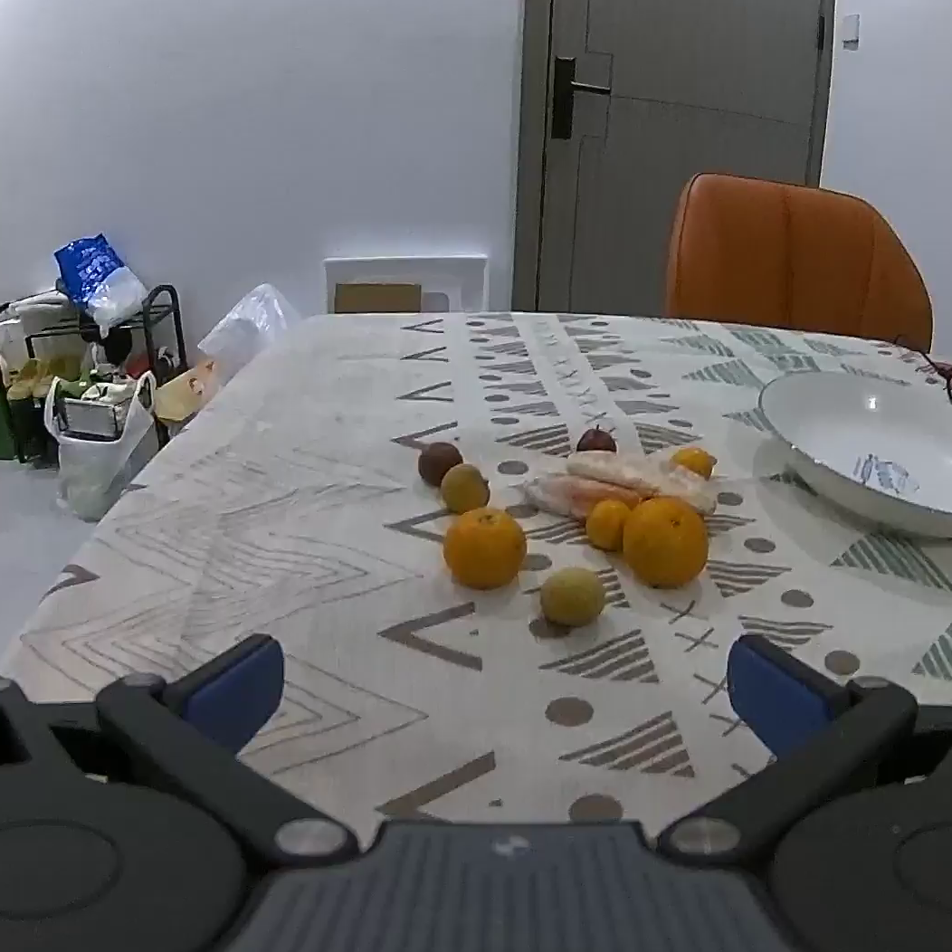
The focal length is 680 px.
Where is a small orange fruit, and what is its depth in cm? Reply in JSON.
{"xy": [482, 544], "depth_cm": 30.8}
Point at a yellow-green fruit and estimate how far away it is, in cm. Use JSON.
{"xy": [573, 596], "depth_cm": 29.3}
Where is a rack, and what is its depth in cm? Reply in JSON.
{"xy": [156, 310], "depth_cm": 178.3}
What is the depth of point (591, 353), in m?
0.602
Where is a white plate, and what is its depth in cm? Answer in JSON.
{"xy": [895, 453], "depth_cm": 45.0}
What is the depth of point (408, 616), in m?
0.297
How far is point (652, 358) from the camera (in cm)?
59.2
